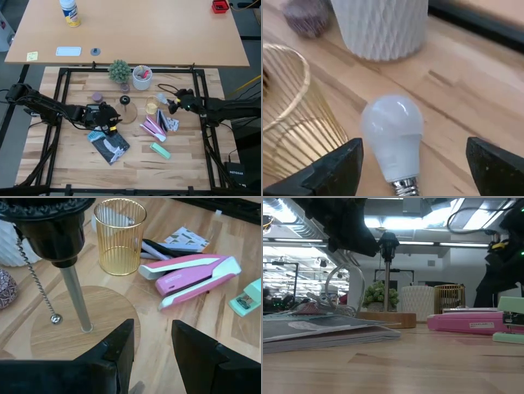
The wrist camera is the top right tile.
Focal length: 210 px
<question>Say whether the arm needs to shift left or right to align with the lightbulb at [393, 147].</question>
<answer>left</answer>
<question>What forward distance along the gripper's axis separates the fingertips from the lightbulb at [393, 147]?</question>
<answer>about 0.053 m</answer>
